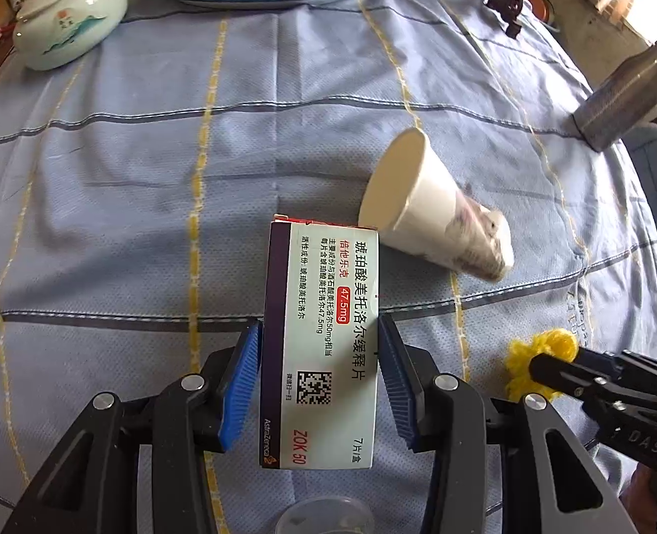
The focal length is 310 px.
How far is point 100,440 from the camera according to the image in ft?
0.163

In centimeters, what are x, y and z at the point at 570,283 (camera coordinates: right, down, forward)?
(20.9, 1.8, 20.6)

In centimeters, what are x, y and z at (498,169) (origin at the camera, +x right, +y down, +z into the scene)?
(14.3, -7.9, 22.1)

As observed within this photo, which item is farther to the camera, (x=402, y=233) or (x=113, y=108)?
(x=113, y=108)

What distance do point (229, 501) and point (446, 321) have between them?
167 millimetres

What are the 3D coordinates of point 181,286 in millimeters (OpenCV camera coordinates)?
(-80, 11, 155)

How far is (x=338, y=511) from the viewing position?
0.448 ft

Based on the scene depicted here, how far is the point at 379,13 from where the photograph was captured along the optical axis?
0.253 meters

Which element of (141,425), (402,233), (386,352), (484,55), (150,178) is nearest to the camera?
(141,425)

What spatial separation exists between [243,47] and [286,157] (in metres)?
0.130

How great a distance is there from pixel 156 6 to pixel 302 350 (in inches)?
14.92

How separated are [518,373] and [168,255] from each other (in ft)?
0.739

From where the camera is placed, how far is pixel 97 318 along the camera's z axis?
14.0cm

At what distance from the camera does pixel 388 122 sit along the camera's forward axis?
0.208 m

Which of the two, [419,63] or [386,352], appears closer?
[386,352]

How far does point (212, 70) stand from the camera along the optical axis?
0.646 ft

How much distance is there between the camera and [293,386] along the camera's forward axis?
109 mm

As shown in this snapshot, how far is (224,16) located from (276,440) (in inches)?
13.55

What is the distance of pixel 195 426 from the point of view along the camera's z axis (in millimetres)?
65

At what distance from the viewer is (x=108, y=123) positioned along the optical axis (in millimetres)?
169

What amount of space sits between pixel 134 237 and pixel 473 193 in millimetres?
230

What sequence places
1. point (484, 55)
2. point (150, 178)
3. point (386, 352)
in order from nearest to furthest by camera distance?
point (386, 352) → point (150, 178) → point (484, 55)

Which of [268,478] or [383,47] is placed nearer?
[268,478]
